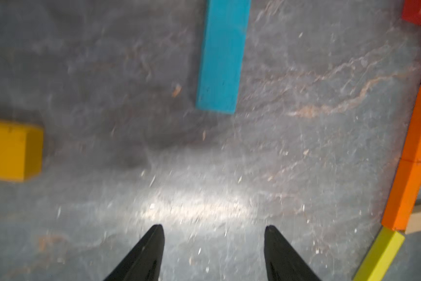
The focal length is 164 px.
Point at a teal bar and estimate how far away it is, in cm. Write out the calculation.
Pixel: (220, 55)
Opposite edges: (201, 51), (242, 57)
Apparent span = √((242 - 201)² + (57 - 51)²) = 41 px
Real span ≈ 3.1 cm
Distance = focal length × real span / apparent span = 164 × 3.1 / 41 = 12.4 cm
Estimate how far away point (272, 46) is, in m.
0.141
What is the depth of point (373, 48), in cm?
17.2
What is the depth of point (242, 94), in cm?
14.1
